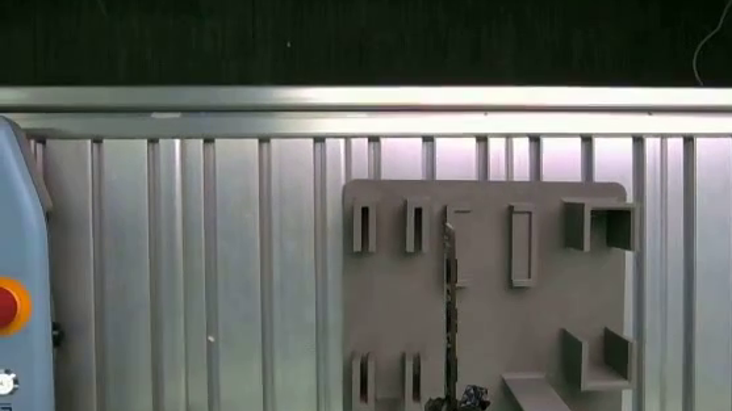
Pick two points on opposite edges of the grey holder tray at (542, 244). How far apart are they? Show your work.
True span ≈ 20.4 cm
Edge pixels: (344, 318), (622, 318)
Apparent span = 622 - 344 = 278 px
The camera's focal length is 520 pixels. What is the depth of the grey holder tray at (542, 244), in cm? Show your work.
Distance from the camera = focal length × true span / apparent span = 520 × 20.4 / 278 = 38.2 cm
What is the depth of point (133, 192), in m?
0.370
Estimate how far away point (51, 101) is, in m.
0.365
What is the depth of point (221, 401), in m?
0.377
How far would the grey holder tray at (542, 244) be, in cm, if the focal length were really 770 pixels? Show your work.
Distance from the camera = focal length × true span / apparent span = 770 × 20.4 / 278 = 56.5 cm
